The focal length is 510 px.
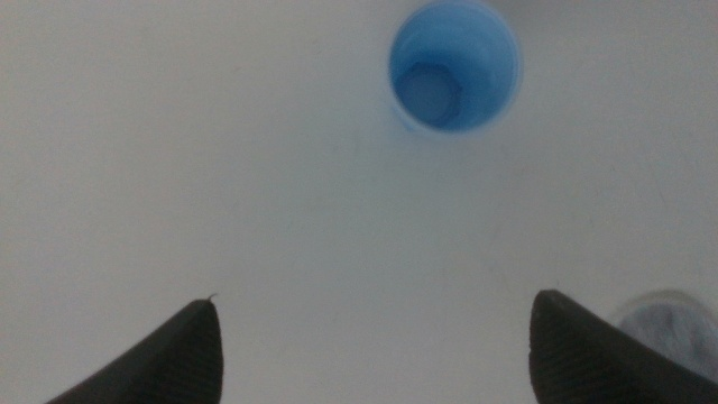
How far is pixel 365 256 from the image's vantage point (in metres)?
0.33

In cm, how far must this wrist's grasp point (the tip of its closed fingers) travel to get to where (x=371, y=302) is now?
21.5

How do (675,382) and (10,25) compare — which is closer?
(675,382)

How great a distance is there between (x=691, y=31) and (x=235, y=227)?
33.1cm

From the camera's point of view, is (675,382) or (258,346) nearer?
(675,382)

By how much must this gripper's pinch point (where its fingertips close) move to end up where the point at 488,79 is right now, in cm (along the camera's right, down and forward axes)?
(6.5, -9.8, 16.3)

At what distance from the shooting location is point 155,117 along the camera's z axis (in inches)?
12.88

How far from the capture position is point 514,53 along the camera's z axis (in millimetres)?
254

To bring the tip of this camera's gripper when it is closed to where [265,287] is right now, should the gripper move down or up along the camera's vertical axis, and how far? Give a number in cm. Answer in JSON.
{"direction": "down", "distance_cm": 2.5}

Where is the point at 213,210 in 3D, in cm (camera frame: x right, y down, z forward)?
(-9.7, 0.4, 32.8)

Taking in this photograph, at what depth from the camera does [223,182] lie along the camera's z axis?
1.079 ft

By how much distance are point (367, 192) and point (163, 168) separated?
132mm

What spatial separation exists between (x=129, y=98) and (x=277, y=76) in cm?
9.5

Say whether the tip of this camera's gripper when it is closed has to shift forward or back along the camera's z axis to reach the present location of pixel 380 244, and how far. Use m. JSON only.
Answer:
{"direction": "forward", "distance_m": 0.213}

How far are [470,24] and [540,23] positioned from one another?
102mm

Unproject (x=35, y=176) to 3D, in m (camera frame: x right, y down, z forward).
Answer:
(-0.209, -0.018, 0.324)

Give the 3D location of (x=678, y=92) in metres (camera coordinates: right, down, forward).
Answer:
(0.210, -0.075, 0.341)

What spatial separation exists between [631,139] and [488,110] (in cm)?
12.6

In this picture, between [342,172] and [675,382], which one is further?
[342,172]

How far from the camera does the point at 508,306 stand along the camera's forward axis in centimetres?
33.2

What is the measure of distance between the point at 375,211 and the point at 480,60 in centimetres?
11.4

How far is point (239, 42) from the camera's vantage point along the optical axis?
330mm

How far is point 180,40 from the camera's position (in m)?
0.33

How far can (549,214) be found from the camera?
1.097 ft

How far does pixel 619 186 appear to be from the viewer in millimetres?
337
